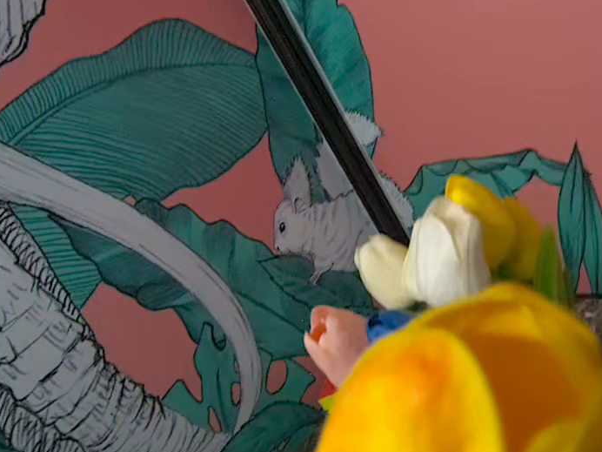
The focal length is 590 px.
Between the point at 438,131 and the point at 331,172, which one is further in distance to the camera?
the point at 331,172

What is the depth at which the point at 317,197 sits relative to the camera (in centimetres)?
91.9

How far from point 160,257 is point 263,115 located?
24.0 centimetres

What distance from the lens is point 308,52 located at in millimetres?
889

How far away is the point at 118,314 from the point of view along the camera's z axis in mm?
766

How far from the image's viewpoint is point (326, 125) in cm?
91.9

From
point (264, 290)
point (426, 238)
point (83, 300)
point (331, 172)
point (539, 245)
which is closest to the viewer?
point (426, 238)

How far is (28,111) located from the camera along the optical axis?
2.421 ft

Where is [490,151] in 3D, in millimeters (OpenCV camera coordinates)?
(248, -89, 732)

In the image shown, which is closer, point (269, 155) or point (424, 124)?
point (424, 124)

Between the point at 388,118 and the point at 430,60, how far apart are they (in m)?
0.13

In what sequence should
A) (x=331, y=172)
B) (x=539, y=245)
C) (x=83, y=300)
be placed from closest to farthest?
(x=539, y=245), (x=83, y=300), (x=331, y=172)

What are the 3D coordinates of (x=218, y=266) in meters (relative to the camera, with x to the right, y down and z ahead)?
(-0.104, 0.055, 0.833)

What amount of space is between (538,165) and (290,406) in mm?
479

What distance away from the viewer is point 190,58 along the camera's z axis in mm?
836

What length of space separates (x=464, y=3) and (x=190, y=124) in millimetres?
385

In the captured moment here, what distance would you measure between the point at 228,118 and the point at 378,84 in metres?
0.21

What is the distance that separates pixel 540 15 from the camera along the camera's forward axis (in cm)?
58.7

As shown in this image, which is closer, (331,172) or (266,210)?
(266,210)

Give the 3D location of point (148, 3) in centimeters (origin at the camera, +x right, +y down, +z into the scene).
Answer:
(-18.2, -26.0, 81.4)

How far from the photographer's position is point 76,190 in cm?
75.5

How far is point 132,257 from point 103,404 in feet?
0.55

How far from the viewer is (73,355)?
740mm
